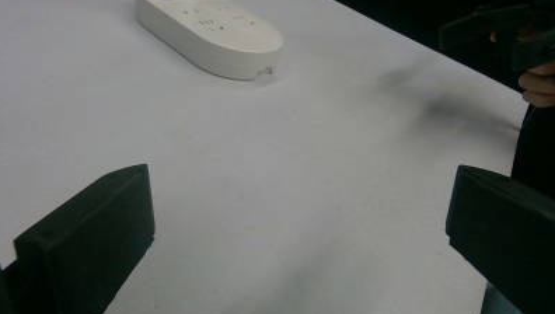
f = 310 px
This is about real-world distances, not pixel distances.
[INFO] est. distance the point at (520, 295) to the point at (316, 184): 15.5 centimeters
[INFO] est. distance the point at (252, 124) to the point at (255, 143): 2.4 centimeters
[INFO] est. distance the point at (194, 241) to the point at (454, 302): 15.8 centimeters
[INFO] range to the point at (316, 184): 22.2 centimeters
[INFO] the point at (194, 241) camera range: 16.3 centimeters
